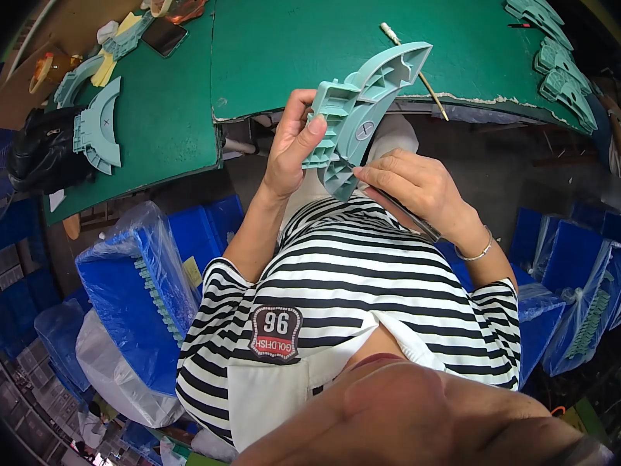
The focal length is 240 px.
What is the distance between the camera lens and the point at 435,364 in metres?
0.182

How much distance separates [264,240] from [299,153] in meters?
0.160

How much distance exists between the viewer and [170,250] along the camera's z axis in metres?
0.624

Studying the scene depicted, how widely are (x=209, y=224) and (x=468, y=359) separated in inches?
36.63

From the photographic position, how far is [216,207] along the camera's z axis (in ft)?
3.147

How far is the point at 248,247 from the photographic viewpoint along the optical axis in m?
0.342

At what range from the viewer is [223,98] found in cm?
37.0

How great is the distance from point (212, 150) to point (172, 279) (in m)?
0.414

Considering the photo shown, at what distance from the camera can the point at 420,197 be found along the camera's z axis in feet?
0.664

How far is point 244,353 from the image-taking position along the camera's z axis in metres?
0.187

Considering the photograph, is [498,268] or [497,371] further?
[498,268]

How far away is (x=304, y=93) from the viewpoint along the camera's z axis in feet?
0.698

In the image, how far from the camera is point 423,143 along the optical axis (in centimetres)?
100.6

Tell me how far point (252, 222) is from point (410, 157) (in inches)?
8.30

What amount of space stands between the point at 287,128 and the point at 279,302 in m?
0.179

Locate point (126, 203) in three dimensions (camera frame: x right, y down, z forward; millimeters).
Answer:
(-1264, -209, 1265)

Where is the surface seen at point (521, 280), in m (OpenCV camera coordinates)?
(0.804, 0.181, 0.632)

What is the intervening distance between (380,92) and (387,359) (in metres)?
0.247

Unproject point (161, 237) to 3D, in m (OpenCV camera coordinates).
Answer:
(-0.431, 0.011, 0.593)

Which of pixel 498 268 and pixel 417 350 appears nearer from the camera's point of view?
pixel 417 350
